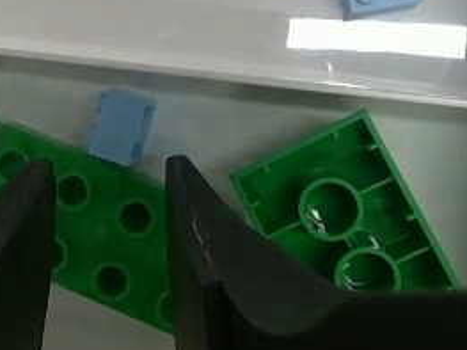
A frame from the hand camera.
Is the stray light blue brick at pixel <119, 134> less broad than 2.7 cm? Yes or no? yes
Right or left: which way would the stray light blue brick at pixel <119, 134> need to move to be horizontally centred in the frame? right
